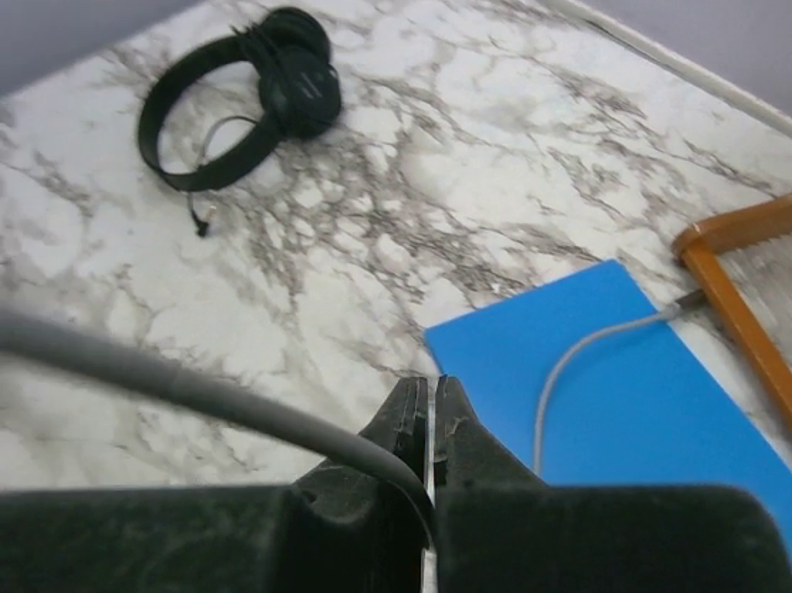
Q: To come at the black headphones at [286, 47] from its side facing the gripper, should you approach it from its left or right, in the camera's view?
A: Right.
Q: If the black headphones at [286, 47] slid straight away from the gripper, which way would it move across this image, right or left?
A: Left.
